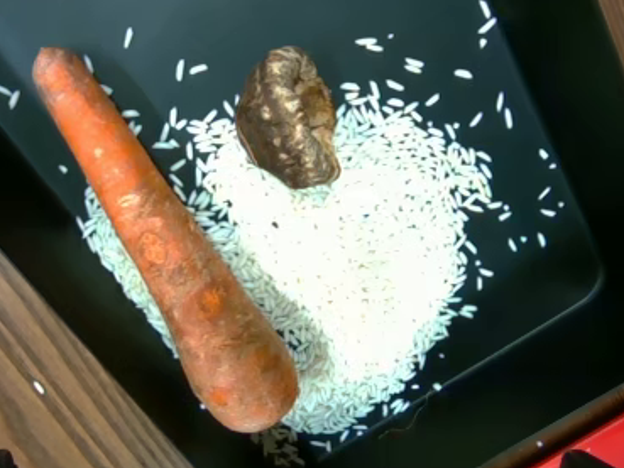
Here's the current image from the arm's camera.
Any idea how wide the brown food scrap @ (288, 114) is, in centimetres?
Roughly 3.2cm.
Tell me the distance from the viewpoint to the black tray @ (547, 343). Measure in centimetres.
I'd say 22.8cm.
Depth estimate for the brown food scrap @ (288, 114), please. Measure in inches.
About 6.3in.
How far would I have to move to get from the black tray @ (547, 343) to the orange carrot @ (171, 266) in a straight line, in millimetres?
My estimate is 157mm.
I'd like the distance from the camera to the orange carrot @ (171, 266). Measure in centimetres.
That's 17.8cm.
